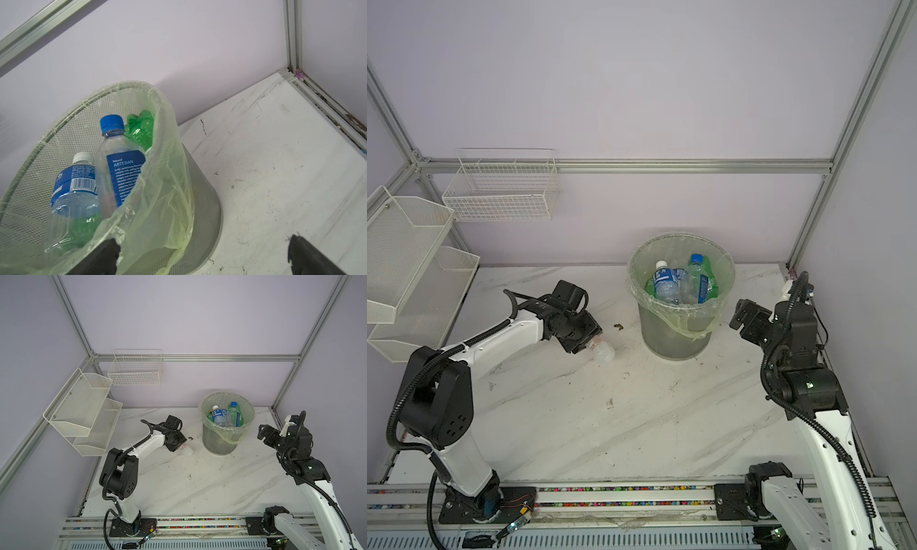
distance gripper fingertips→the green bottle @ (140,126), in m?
0.245
